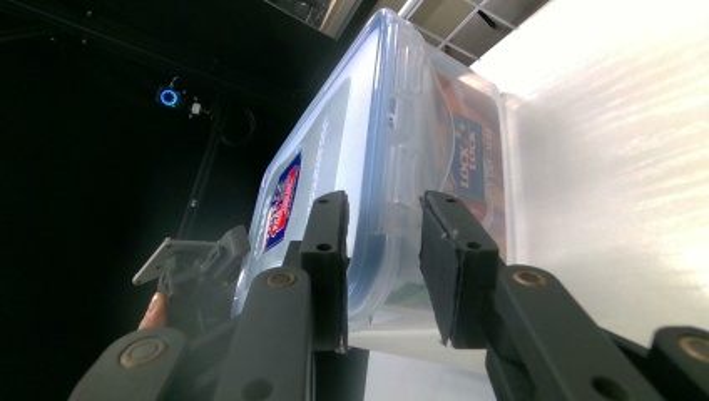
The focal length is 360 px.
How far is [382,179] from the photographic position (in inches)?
4.77

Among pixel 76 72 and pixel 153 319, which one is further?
pixel 76 72

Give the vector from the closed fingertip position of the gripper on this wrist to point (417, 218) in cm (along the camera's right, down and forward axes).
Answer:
(1.3, 0.0, 1.5)

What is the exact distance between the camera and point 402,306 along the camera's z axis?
0.395 feet

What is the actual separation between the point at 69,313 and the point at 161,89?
2.847 ft

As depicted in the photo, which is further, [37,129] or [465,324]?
[37,129]

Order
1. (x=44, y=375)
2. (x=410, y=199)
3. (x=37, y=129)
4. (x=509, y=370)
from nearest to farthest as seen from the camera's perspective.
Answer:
(x=509, y=370) < (x=410, y=199) < (x=44, y=375) < (x=37, y=129)

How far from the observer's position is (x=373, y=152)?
12.5 cm

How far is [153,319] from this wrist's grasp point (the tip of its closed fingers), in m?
0.246

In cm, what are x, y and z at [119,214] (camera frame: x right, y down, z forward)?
(-80.2, 5.0, 123.6)

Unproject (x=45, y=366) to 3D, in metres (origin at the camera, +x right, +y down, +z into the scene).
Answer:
(-0.876, 0.475, 1.029)

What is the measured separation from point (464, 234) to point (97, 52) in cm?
167.3

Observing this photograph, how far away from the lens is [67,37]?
4.188ft

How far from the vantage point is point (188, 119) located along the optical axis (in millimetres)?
1470

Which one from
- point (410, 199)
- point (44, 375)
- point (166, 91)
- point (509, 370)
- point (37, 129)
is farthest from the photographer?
point (166, 91)

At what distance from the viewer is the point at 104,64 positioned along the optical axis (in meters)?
1.350

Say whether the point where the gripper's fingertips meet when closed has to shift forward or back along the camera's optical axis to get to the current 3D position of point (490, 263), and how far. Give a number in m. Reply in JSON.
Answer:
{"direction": "back", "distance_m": 0.034}

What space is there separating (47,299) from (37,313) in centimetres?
4.1

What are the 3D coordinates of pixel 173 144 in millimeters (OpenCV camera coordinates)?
(-701, -216, 1404)

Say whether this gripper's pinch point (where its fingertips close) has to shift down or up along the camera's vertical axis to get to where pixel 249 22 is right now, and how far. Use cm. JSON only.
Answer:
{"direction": "up", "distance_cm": 63.4}

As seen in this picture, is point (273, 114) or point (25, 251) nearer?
point (25, 251)

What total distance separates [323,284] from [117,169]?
146.9 centimetres

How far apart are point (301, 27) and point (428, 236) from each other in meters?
1.355

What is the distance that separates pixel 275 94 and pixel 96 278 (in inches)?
36.64

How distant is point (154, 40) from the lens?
133.7 cm

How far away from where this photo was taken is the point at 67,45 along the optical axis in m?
1.307

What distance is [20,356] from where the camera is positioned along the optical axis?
3.327 ft
